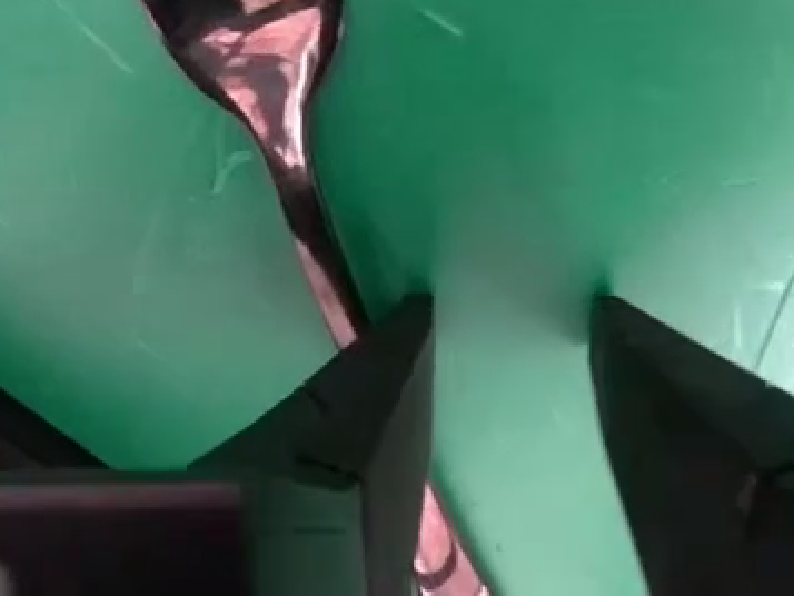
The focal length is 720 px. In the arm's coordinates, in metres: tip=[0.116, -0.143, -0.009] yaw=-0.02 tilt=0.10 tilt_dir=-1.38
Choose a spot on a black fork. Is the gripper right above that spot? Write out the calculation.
Black fork: pixel (241, 7)
Spot straight below the gripper: (508, 320)
Offset right in the picture ≈ -0.035 m
Offset up in the picture ≈ 0.048 m
Picture right, in the arm's axes = (cos(yaw), sin(yaw)) = (cos(-0.02), sin(-0.02)) = (1.000, -0.020)
Picture up, in the arm's axes = (-sin(yaw), cos(yaw)) = (0.020, 1.000)
Move = offset right × picture right + offset up × picture up = -0.035 × (1.000, -0.020) + 0.048 × (0.020, 1.000) = (-0.034, 0.049) m
Goal = tip + move = (0.116, -0.143) + (-0.034, 0.049) = (0.082, -0.094) m
Distance to move = √((-0.034)² + 0.049²) = 0.060 m
Lined up (within 0.02 m)? 0.060 ≥ 0.02, so no
